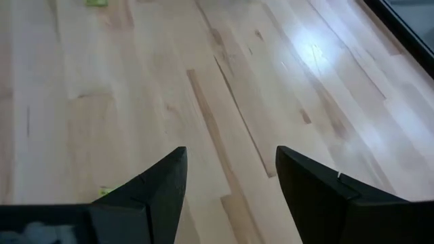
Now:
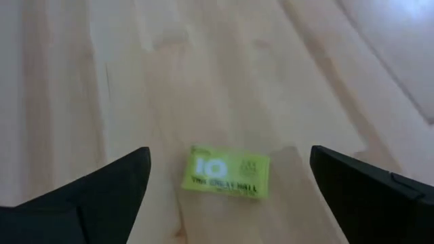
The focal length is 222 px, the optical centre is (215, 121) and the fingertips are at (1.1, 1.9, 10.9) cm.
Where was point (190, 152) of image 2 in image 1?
[99, 194]
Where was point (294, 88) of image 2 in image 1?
[190, 145]
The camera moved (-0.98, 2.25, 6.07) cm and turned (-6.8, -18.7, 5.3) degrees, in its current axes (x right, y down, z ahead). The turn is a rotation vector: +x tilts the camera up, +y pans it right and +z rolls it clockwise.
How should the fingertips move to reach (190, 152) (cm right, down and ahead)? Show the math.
Match in image 1: (99, 194)
Lens distortion: small, but there's too little parallax to triangulate reliably
Depth ≈ 14.5 cm
Right of the camera = (x - centre x) * depth / focal length = (190 - 215) * 14.5 / 222 = -1.6 cm
Down from the camera = (y - centre y) * depth / focal length = (152 - 121) * 14.5 / 222 = 2.0 cm
Offset = (right, down, depth) - fingertips = (-1.6, 2.0, 14.5) - (1.1, 1.9, 10.9) = (-2.7, 0.1, 3.6) cm
If I closed now, would that point be between the fingertips? no
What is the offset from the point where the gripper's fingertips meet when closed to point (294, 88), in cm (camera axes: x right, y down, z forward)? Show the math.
Match in image 1: (190, 145)
Lens distortion: small
Without the rotation = (190, 145) rotated by (6.8, 18.7, -5.3) degrees = (264, 117)
Parallax in x = 264 - 294 = -30 px
Pixels from centre = 264 - 215 = 49 px
Depth = (focal length * move right - pixels from centre * move ahead) / parallax = (222 * (-0.98) - 49 * 6.07) / (-30) = (-217.56 - 297.43) / (-30) = -514.99 / (-30) = 17.2 cm
Right of the camera = (x - centre x) * depth / focal length = (294 - 215) * 17.2 / 222 = 6.1 cm
Down from the camera = (y - centre y) * depth / focal length = (88 - 121) * 17.2 / 222 = -2.6 cm
Offset = (right, down, depth) - fingertips = (6.1, -2.6, 17.2) - (1.1, 1.9, 10.9) = (5.0, -4.5, 6.3) cm
If I closed now, would that point be between the fingertips? no
